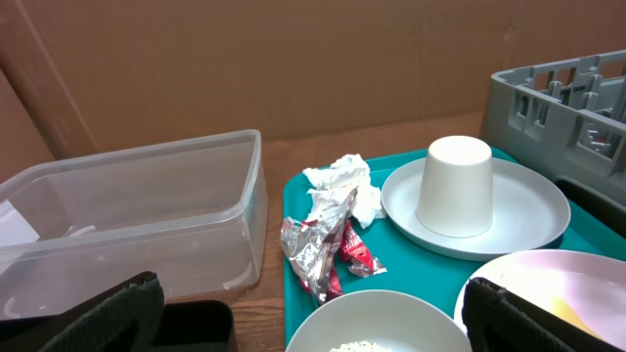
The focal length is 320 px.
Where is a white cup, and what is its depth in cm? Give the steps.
Position in the image: (455, 205)
Opposite edges: (454, 136), (454, 237)
Apparent span = 237 − 136 = 101 px
Physical span ≈ 10.2 cm
Distance = focal length × physical span ÷ apparent span = 320 × 10.2 ÷ 101 = 32.3 cm
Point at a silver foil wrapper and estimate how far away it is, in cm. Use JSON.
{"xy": [311, 239], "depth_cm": 29.2}
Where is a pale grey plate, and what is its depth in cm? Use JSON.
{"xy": [531, 205], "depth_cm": 34.7}
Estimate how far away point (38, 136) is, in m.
0.65
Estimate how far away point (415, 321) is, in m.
0.22
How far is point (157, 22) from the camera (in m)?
0.53
